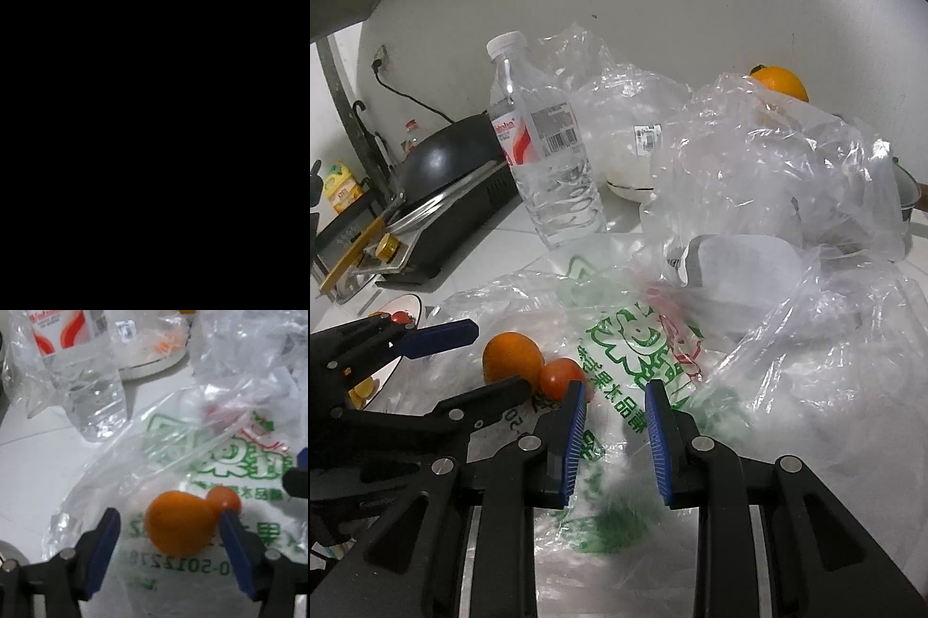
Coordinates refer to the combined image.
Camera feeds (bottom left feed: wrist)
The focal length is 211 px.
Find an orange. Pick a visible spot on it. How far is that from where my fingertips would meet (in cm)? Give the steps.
Where the fingertips would meet: at (168, 515), depth: about 13.1 cm
Orange: at (178, 524), depth: about 11.4 cm
Ahead = object depth - fingertip depth = 11.4 - 13.1 = -1.7 cm
Right of the fingertips: about 0.6 cm
Down from the fingertips: about 0.1 cm
Distance = sqrt(ahead^2 + right^2 + down^2) = sqrt((-1.7)^2 + 0.6^2 + 0.1^2) = 1.8 cm
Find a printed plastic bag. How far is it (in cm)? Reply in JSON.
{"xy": [225, 459], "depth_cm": 18.7}
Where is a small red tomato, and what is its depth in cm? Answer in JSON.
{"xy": [225, 499], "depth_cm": 13.5}
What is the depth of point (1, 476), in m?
0.208
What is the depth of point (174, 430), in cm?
17.2
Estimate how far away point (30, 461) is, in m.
0.218
